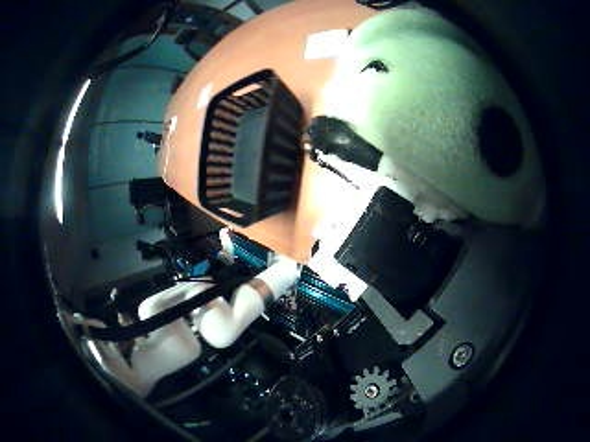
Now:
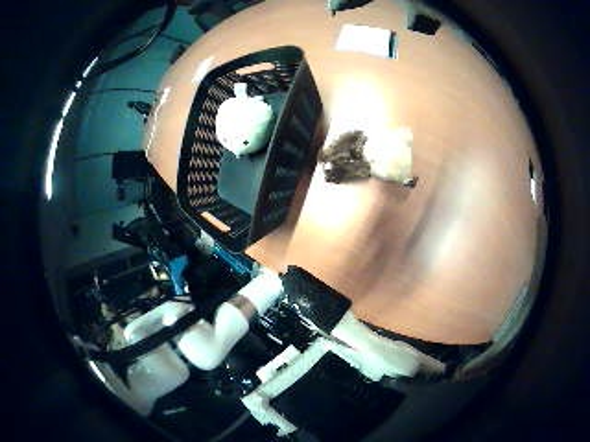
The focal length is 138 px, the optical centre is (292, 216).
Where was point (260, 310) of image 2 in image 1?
[276, 293]
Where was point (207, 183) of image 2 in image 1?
[223, 187]
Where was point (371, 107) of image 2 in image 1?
[339, 98]
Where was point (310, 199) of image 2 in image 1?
[306, 182]
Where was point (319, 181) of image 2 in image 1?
[310, 165]
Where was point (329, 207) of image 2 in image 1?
[321, 184]
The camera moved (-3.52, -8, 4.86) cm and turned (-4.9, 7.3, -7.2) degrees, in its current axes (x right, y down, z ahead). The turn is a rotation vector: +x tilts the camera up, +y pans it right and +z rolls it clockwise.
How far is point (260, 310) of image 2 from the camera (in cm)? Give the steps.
Match in image 1: (276, 293)
Lens distortion: too large to triangulate
Estimated depth ≈ 32.2 cm
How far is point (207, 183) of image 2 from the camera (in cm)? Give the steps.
Match in image 1: (223, 187)
Lens distortion: too large to triangulate
Estimated depth ≈ 37.6 cm
